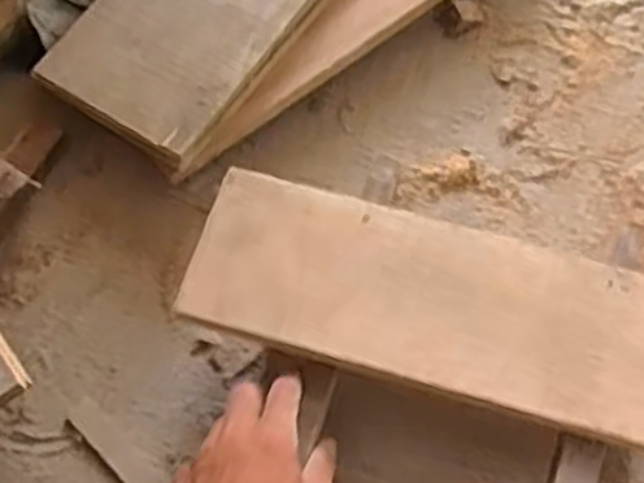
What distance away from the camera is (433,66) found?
2.445ft

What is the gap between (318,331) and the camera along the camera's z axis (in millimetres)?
573

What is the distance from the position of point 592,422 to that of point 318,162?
0.928 ft

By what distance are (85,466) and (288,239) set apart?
0.210 meters

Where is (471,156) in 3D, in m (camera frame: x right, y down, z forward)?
(0.116, -0.065, 0.716)

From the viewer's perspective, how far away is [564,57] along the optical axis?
0.744 metres

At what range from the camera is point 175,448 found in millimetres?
635

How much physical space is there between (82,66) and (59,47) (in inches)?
1.21

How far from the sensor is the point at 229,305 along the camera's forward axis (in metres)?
0.580

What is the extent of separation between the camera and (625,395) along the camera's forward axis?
56.1 centimetres

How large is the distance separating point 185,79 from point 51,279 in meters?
0.177

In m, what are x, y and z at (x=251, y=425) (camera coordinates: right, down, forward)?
(-0.042, 0.109, 0.547)

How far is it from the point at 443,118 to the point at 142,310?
27.4cm

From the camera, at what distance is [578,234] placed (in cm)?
68.7

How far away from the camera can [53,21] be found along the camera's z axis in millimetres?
736

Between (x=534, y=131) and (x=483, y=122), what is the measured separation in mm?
39

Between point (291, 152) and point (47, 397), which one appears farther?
point (291, 152)

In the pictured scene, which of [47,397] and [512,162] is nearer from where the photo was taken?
[47,397]

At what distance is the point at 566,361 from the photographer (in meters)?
0.572

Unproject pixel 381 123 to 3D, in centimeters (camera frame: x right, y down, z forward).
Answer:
(4.6, -9.1, 72.7)
